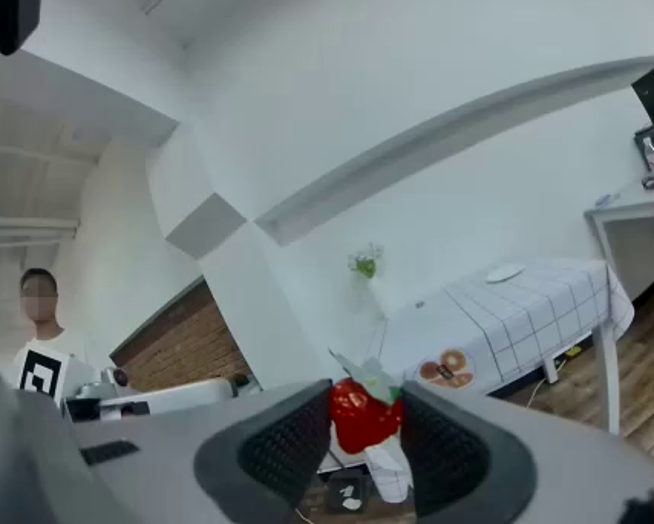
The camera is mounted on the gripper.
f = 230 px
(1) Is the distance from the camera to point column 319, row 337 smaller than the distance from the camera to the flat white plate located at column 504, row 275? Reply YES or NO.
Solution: NO
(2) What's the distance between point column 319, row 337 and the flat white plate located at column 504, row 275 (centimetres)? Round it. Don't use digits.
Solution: eighty-three centimetres
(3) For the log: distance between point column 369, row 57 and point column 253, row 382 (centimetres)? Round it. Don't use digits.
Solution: one hundred seventy-four centimetres
